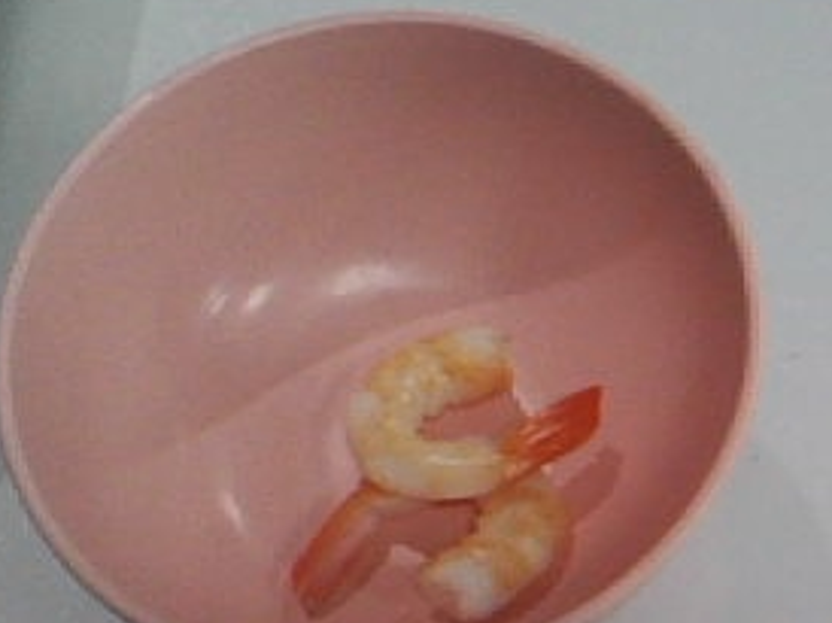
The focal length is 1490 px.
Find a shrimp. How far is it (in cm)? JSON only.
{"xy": [520, 536], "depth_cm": 29.3}
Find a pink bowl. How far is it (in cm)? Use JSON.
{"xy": [338, 189], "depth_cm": 31.1}
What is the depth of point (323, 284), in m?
0.317
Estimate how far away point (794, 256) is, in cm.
34.4
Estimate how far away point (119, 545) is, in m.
0.264
